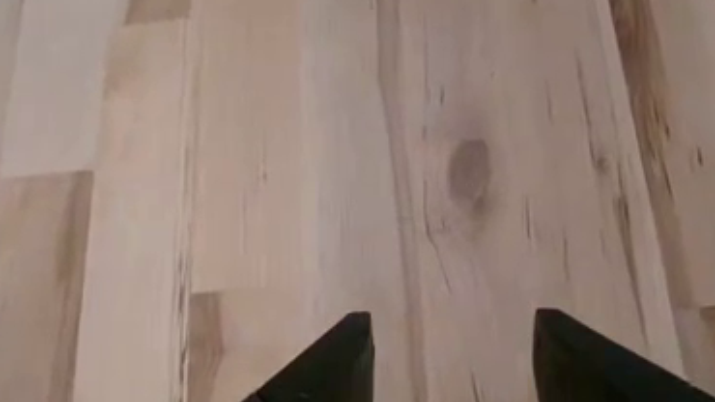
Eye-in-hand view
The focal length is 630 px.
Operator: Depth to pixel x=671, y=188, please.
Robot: 22.5 cm
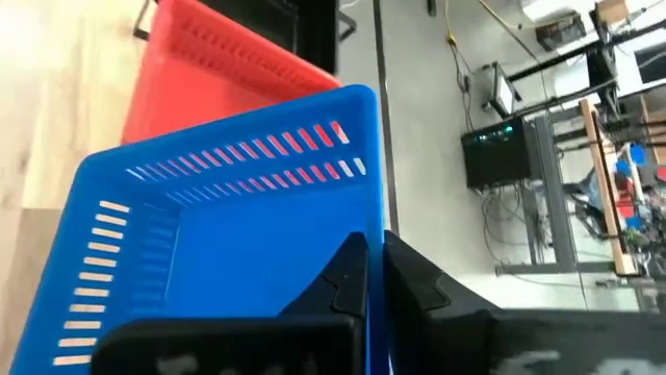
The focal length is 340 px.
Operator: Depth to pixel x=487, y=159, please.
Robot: 252.0 cm
